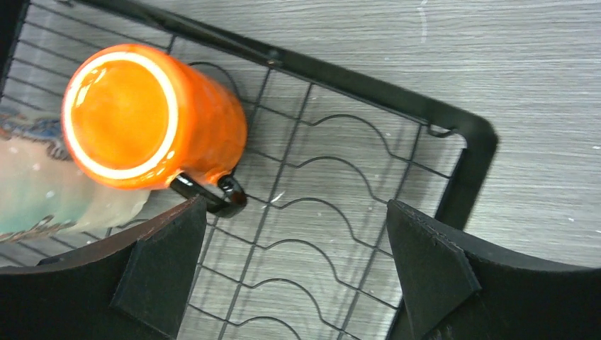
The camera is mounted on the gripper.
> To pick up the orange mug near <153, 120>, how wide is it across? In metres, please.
0.073 metres, roughly.
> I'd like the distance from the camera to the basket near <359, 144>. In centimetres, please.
25.6 centimetres from the camera.
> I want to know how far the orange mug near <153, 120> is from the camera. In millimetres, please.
Roughly 165 millimetres.
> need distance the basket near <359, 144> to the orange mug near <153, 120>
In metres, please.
Looks like 0.158 metres.
